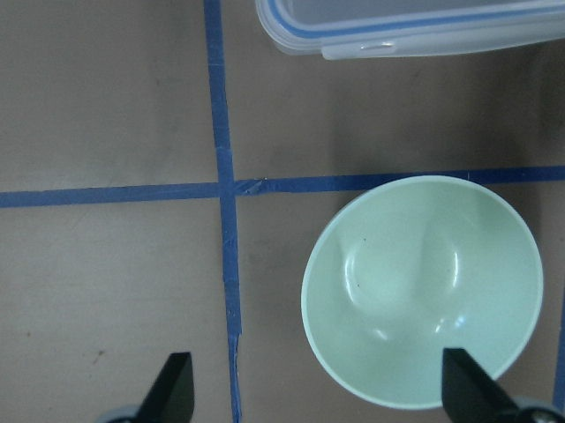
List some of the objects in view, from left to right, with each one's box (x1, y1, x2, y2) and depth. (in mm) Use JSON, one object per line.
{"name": "clear plastic food container", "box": [256, 0, 565, 59], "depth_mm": 177}
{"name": "light green bowl", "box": [301, 176, 543, 409], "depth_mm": 275}

